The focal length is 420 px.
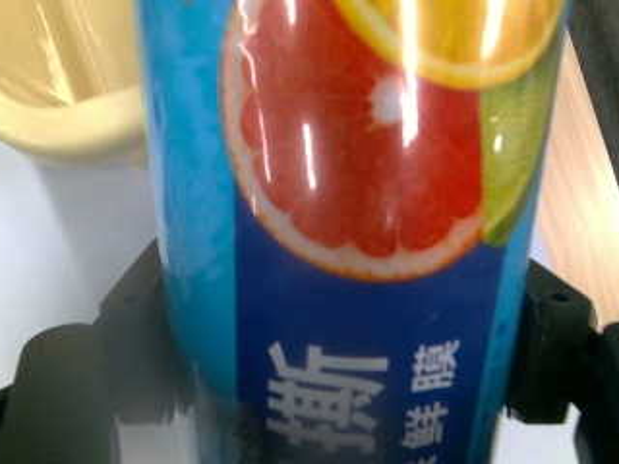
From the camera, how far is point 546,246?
0.37 meters

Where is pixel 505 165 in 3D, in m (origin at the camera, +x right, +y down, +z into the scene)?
(0.026, -0.009, 0.057)

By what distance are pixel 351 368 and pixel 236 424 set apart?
21 mm

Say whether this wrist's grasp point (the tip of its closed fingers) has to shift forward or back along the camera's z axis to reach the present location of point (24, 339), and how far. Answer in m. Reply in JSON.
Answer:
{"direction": "forward", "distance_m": 0.148}

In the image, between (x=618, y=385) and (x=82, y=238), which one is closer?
(x=618, y=385)

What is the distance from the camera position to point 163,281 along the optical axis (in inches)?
3.00

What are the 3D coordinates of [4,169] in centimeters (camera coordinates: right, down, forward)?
(-19.8, -4.1, 25.9)

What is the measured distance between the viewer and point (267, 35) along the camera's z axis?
1.96 inches

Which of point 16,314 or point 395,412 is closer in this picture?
point 395,412

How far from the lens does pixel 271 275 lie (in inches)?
2.24

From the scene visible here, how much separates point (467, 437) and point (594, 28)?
57.97 inches

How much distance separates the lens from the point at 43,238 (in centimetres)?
26.4

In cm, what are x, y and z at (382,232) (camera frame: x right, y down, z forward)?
(0.9, 0.0, 5.6)

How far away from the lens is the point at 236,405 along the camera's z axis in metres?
0.06

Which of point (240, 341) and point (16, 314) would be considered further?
point (16, 314)

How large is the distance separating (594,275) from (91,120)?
16.23 inches

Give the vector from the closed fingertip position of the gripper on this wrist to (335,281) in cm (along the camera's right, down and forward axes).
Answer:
(0.1, -0.2, -5.6)

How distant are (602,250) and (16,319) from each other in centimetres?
46.5

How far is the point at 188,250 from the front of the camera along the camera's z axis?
0.198 ft

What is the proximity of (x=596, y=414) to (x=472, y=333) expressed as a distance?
0.02 metres

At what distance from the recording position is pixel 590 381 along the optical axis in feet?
0.23

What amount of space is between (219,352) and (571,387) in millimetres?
60

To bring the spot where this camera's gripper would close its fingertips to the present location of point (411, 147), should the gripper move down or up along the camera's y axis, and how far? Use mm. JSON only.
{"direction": "up", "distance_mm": 19}

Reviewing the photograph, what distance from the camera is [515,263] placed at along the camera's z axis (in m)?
0.06

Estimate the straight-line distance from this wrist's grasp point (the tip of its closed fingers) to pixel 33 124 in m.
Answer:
0.10
